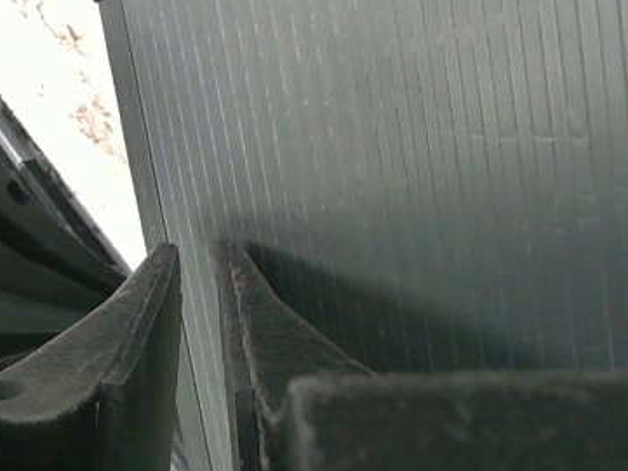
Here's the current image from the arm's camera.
**Question:** Let me know the depth of the point at x=581, y=106. A rough figure will do.
**Answer:** It's 3 inches away.

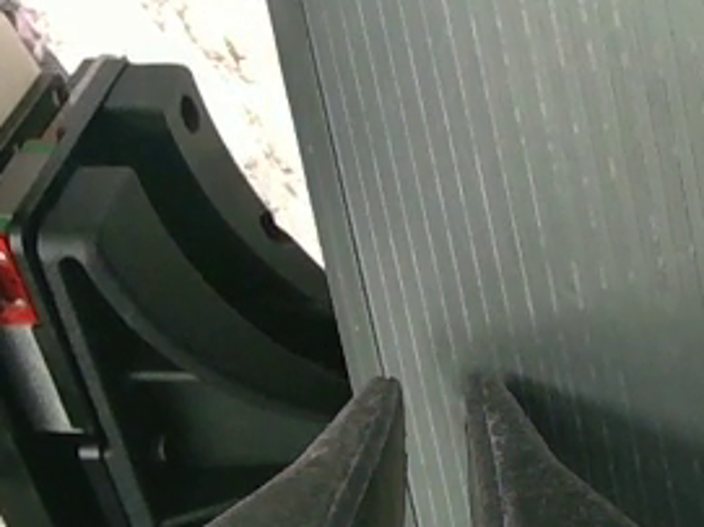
**Question:** Let me know the depth of the point at x=222, y=346. A rough figure will do.
**Answer:** It's 8 inches away.

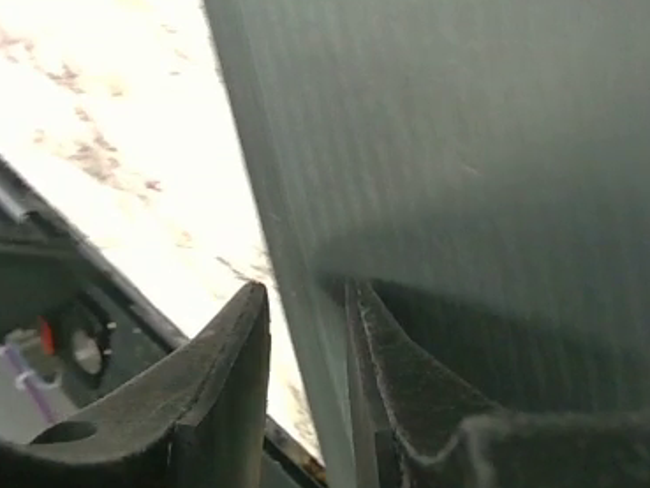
**Question:** Let me know the depth of the point at x=455, y=411. A rough figure will do.
**Answer:** It's 3 inches away.

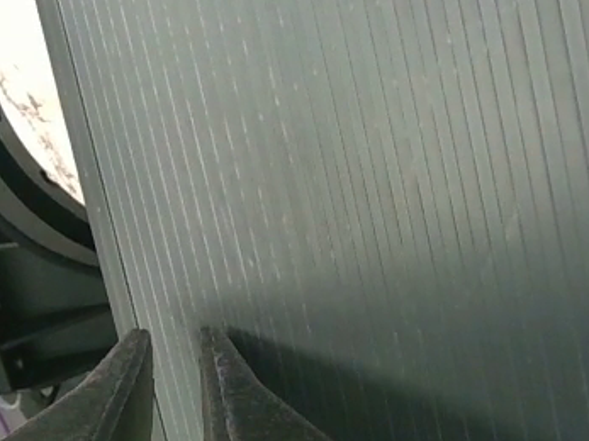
**Question:** Let me know the depth of the point at x=491, y=187. A rough figure will do.
**Answer:** It's 3 inches away.

